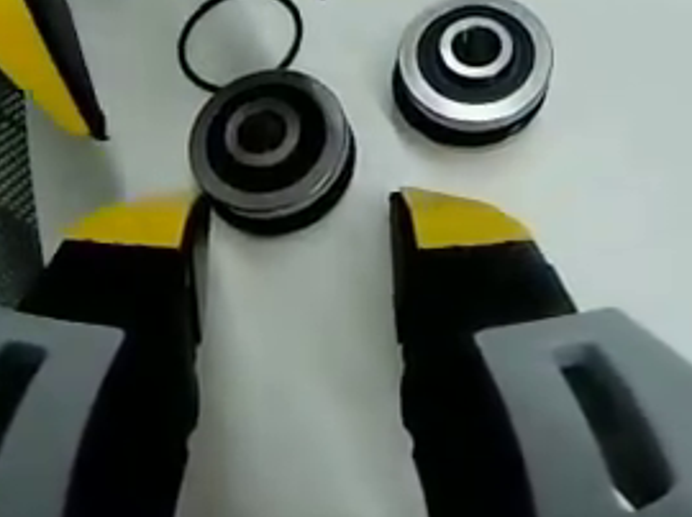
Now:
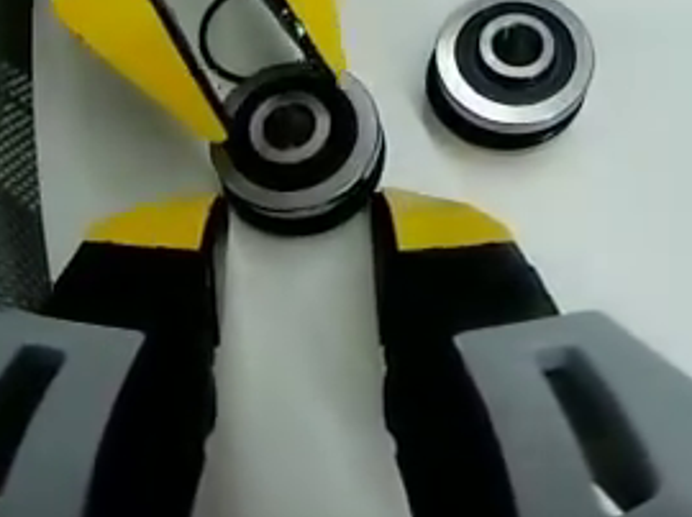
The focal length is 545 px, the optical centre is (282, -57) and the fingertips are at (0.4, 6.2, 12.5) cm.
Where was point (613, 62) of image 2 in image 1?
[573, 58]
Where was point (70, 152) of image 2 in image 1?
[63, 165]
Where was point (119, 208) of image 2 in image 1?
[101, 210]
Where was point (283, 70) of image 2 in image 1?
[256, 78]
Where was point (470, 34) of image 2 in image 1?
[430, 38]
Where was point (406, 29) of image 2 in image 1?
[370, 35]
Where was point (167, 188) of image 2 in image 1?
[149, 191]
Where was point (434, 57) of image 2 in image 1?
[398, 60]
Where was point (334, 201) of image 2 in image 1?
[308, 199]
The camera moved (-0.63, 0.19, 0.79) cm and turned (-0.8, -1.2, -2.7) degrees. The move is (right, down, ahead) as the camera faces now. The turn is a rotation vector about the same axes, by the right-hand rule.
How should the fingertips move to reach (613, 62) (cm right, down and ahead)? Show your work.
Same point in image 1: (573, 58)
Lens distortion: too large to triangulate
Depth by eye ≈ 13.1 cm
Right of the camera ≈ 9.4 cm
Down from the camera ≈ 3.4 cm
From the fingertips = (right, down, depth) - fingertips = (9.4, 3.4, 13.1) - (0.4, 6.2, 12.5) = (9.0, -2.8, 0.6) cm
Between the fingers? no
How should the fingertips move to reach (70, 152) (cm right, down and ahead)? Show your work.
Same point in image 1: (63, 165)
Lens distortion: too large to triangulate
Depth by eye ≈ 15.1 cm
Right of the camera ≈ -6.6 cm
Down from the camera ≈ 6.5 cm
From the fingertips = (right, down, depth) - fingertips = (-6.6, 6.5, 15.1) - (0.4, 6.2, 12.5) = (-7.0, 0.3, 2.6) cm
Between the fingers? no
